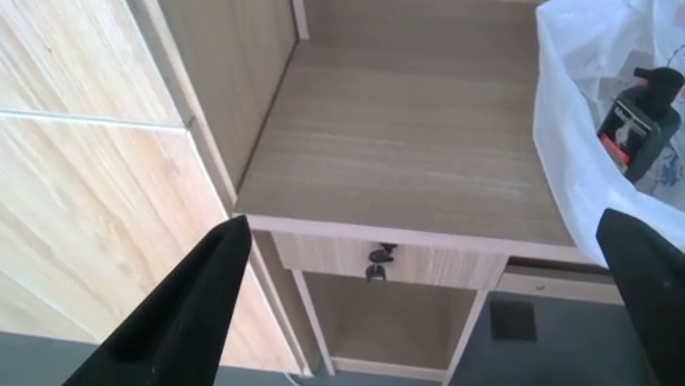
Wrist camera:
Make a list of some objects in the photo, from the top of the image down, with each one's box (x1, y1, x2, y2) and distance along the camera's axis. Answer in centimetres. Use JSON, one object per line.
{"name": "black pump bottle", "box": [599, 67, 685, 183], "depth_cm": 46.3}
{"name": "light wooden cabinet", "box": [297, 273, 486, 385], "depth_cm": 107.6}

